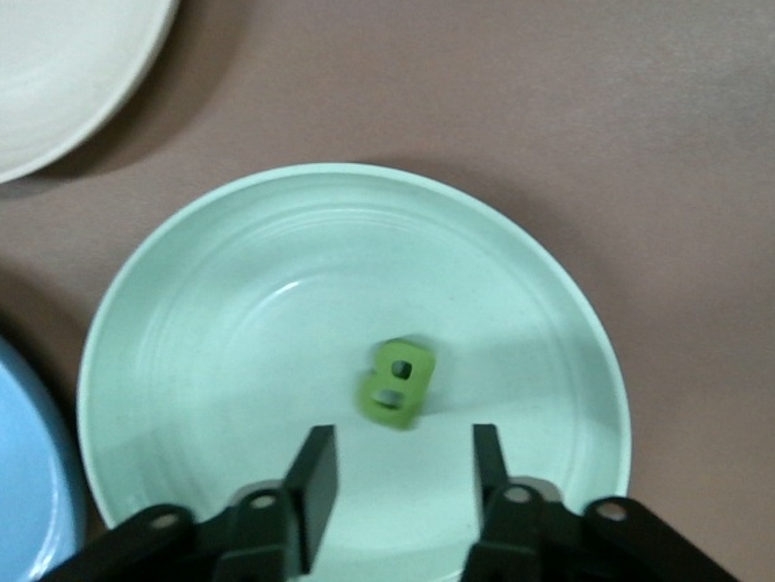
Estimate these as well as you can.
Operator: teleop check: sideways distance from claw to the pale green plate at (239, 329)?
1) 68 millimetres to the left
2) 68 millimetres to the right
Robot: 1
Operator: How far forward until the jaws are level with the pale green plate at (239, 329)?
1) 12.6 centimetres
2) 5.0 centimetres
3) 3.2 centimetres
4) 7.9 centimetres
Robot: 2
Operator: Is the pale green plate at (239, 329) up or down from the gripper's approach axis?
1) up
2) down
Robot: 1
